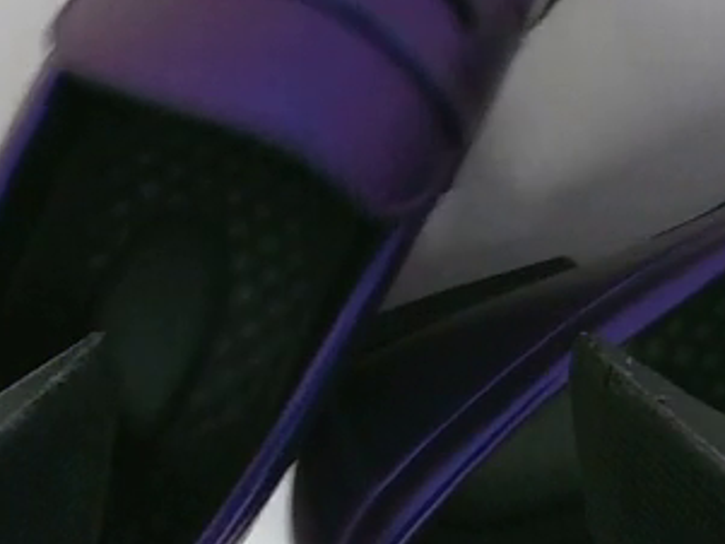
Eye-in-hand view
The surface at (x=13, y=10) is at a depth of 24cm.
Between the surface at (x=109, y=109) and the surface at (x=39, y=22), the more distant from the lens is the surface at (x=39, y=22).
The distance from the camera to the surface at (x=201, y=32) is 16cm.
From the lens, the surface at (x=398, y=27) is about 16cm away.
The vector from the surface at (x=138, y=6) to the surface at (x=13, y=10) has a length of 10cm.
